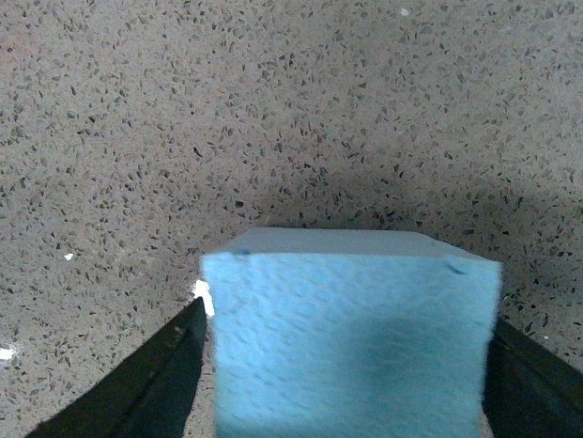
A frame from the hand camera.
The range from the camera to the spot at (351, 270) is 2.8 inches.
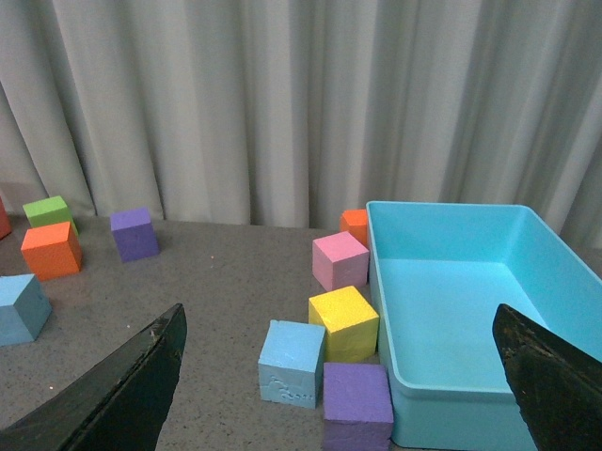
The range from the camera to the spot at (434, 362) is 16.9 inches.
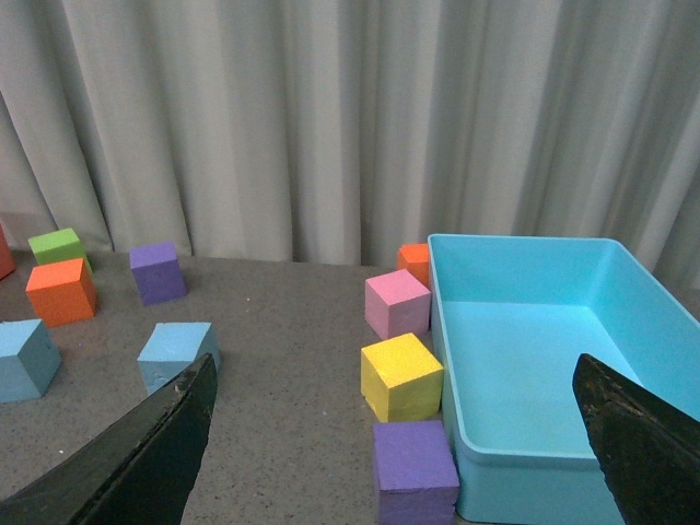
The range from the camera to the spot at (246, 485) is 14.7 inches.
